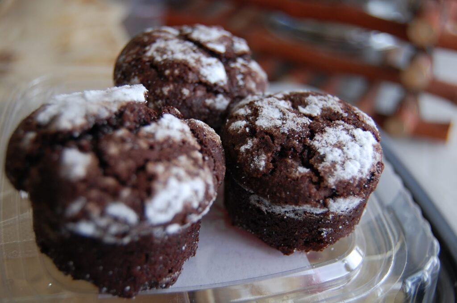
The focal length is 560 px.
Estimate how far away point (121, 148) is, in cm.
16.9
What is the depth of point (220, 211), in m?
0.228
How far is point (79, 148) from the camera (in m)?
0.167
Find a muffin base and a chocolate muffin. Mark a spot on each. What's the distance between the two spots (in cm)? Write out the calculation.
Muffin base: at (119, 259), depth ≈ 17.6 cm
Chocolate muffin: at (115, 185), depth ≈ 16.3 cm
Difference in the image plane ≈ 2.4 cm
Depth difference = 17.6 − 16.3 = 1.3 cm
Distance = √(difference in the image plane² + depth difference²) = √(2.4² + 1.3²) = 2.7 cm
